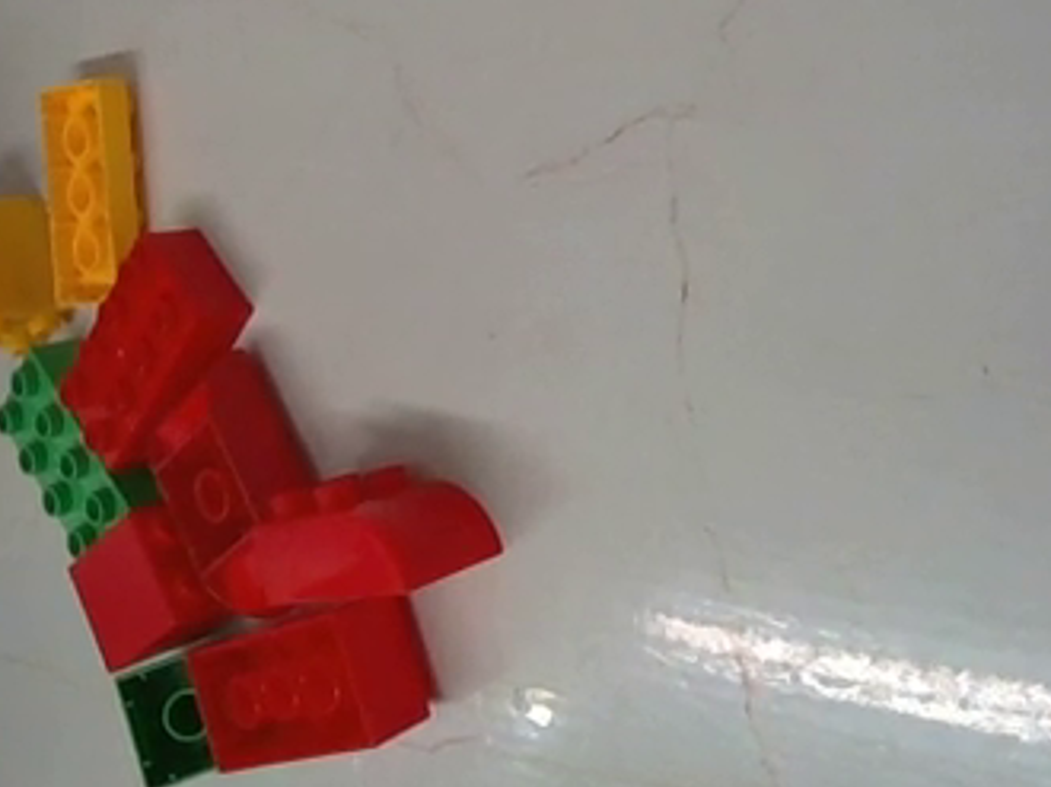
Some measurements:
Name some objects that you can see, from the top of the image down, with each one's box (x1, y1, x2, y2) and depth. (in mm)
- yellow toy brick: [41, 80, 143, 306]; 353 mm
- red toy brick: [61, 229, 252, 472]; 319 mm
- red toy brick: [153, 350, 315, 570]; 311 mm
- red toy brick: [204, 475, 503, 618]; 264 mm
- red toy brick: [70, 507, 226, 672]; 320 mm
- red toy brick: [188, 599, 433, 771]; 282 mm

